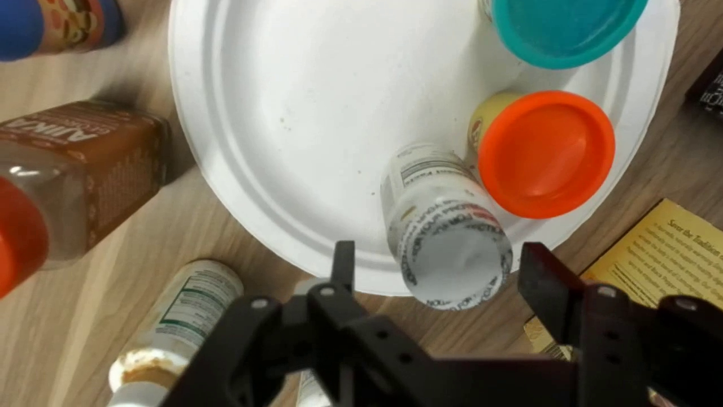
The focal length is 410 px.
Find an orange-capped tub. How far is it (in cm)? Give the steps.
Pixel: (545, 155)
Opposite edges: (539, 91), (544, 218)
Size in pixels = √((544 − 539)² + (218 − 91)²) = 127 px
True size ≈ 5.0 cm
Depth = focal length × true size / size in pixels = 410 × 5.0 / 127 = 16.1 cm
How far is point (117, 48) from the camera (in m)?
0.195
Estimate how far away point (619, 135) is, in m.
0.192
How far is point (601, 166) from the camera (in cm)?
16.0
